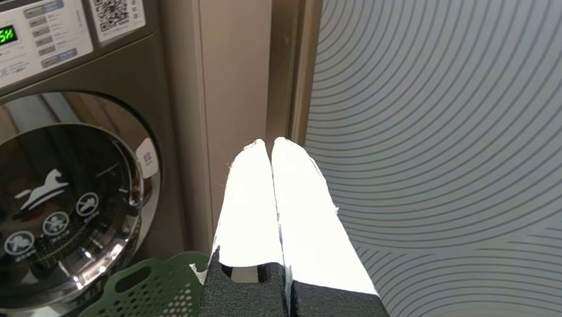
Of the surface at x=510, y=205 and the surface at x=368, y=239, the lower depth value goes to the surface at x=510, y=205.
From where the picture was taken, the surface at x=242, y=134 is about 110.4cm away.
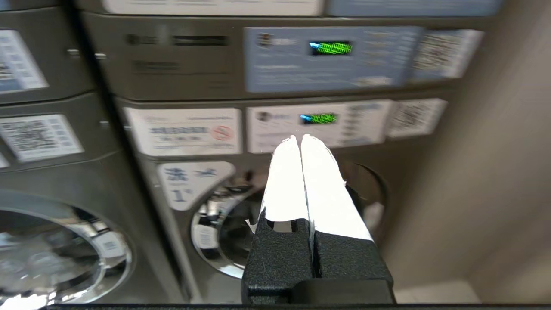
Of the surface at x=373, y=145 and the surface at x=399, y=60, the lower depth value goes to the surface at x=399, y=60.
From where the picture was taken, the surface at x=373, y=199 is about 79.7cm away.
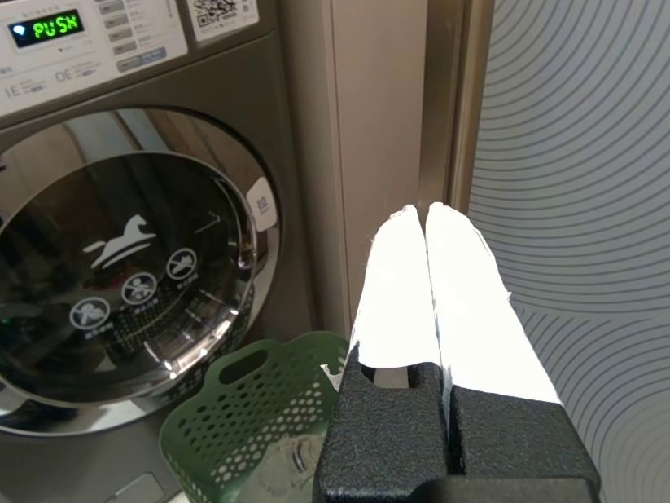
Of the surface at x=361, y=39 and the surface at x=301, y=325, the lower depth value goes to the surface at x=361, y=39.
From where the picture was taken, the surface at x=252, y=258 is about 94.2cm away.
